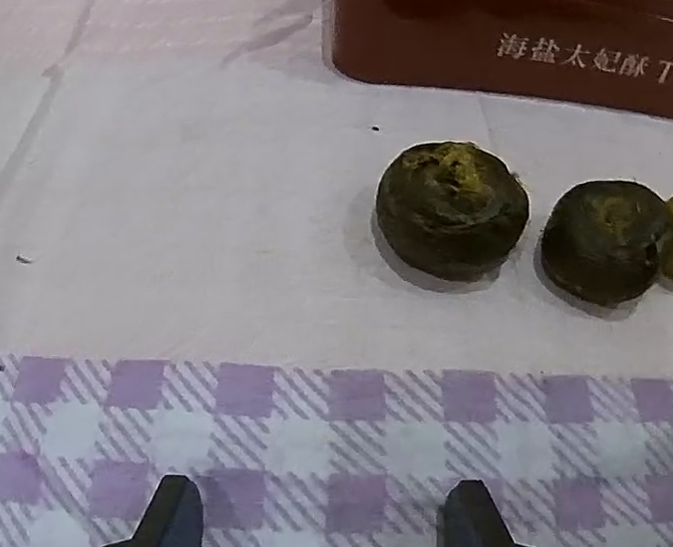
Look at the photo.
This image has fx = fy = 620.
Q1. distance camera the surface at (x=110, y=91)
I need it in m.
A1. Roughly 0.196 meters.

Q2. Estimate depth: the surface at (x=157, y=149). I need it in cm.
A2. Somewhere near 18.0 centimeters.

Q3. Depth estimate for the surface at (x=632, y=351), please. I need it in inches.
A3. Depth: 5.8 inches.

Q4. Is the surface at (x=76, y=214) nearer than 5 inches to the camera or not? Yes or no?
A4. no

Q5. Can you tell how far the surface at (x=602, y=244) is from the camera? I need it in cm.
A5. The camera is 14.4 centimeters from the surface at (x=602, y=244).

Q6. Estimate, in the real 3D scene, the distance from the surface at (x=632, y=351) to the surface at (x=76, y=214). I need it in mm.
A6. They're about 156 millimeters apart.

